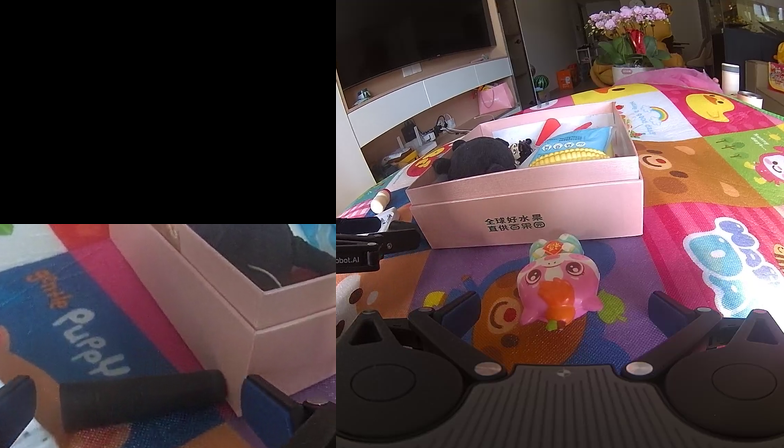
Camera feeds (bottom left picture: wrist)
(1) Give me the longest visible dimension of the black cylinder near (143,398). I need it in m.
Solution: 0.075 m
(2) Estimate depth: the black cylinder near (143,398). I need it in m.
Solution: 0.169 m
